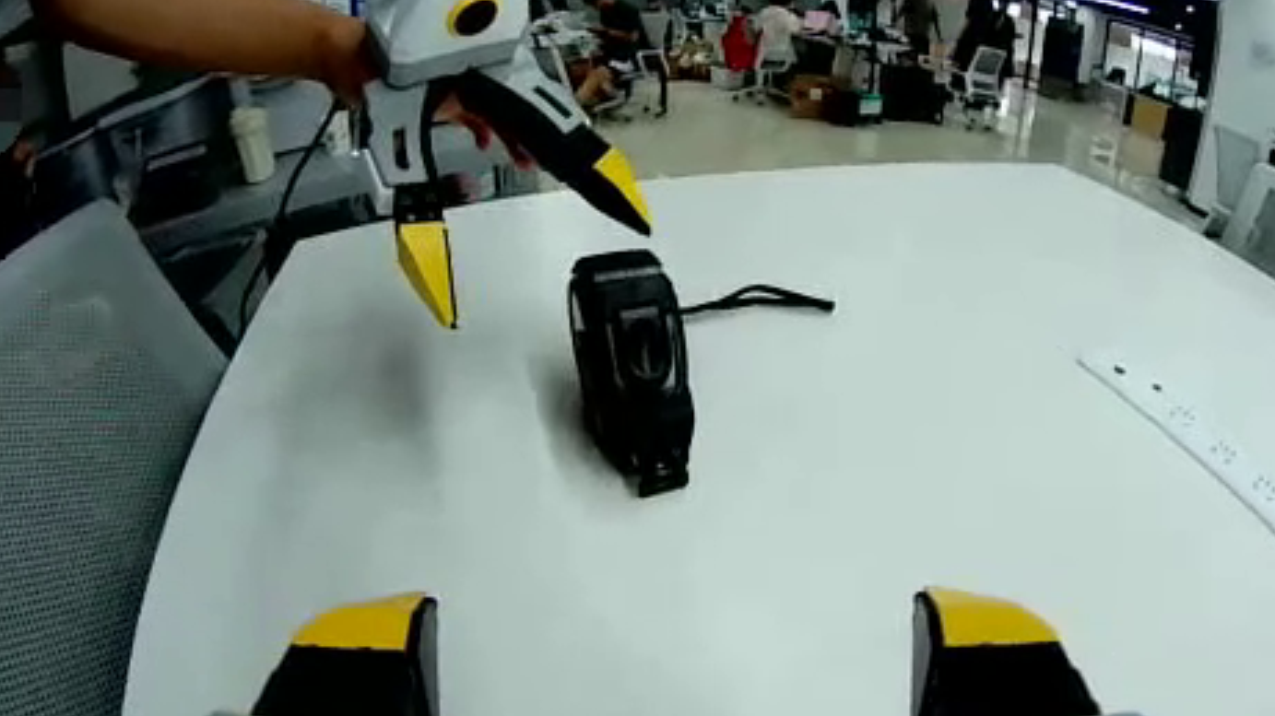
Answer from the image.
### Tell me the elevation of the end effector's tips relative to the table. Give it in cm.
I'd estimate 8.0 cm.

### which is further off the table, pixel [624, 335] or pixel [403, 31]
Pixel [403, 31] is higher.

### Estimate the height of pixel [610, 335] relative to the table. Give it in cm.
Its height is 6.7 cm.

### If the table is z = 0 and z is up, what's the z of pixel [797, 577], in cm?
It's 0.0 cm up.

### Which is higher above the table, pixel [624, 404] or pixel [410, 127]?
It's pixel [410, 127].

